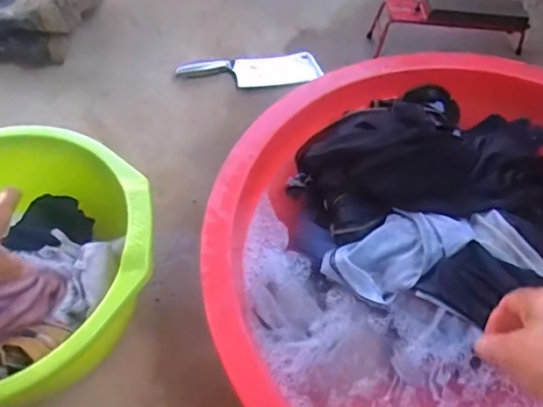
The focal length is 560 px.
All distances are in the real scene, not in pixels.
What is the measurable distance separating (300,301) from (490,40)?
0.784 m

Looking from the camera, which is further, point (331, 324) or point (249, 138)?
point (249, 138)

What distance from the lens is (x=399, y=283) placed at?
0.689m

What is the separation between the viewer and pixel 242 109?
1074mm

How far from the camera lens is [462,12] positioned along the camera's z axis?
1.098m

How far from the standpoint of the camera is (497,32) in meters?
1.170

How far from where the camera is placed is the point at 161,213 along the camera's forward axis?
0.920 m

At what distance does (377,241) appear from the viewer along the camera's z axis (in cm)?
72.3

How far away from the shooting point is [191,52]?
1.134 m

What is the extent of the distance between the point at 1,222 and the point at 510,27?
101.0 centimetres

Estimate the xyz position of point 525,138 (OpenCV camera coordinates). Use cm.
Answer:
(38.6, -9.9, 84.9)

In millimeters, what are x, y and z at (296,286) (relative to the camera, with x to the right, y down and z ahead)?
(32, 108, 729)

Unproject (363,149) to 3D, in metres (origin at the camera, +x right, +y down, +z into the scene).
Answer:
(0.120, -0.070, 0.729)

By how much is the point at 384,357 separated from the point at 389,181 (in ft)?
0.738

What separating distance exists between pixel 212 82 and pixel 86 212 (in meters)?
0.380

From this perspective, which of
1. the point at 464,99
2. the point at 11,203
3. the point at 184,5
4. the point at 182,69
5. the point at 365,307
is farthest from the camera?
the point at 184,5

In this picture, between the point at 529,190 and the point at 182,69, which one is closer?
the point at 529,190

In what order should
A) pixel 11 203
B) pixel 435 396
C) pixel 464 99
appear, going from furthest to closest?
pixel 464 99 > pixel 435 396 > pixel 11 203

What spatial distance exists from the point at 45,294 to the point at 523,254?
0.582m

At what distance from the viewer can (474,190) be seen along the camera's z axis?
2.462 ft

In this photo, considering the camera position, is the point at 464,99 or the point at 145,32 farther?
the point at 145,32

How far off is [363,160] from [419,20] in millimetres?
500

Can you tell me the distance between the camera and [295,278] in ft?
2.413
